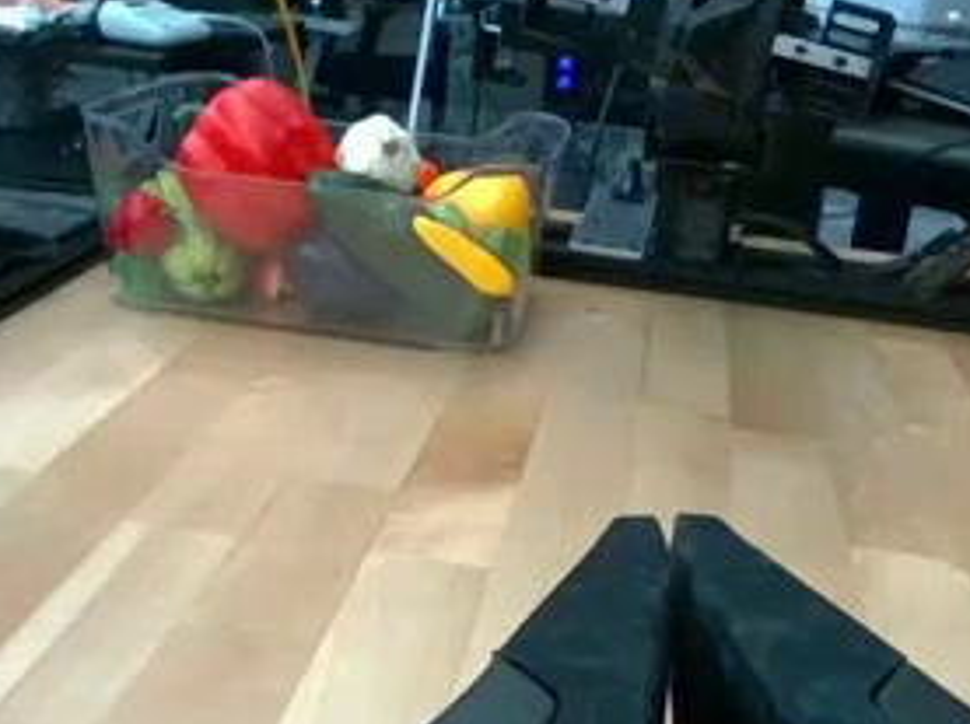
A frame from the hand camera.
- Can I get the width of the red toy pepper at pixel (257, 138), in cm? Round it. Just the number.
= 8
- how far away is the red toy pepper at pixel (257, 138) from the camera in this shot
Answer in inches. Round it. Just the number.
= 24
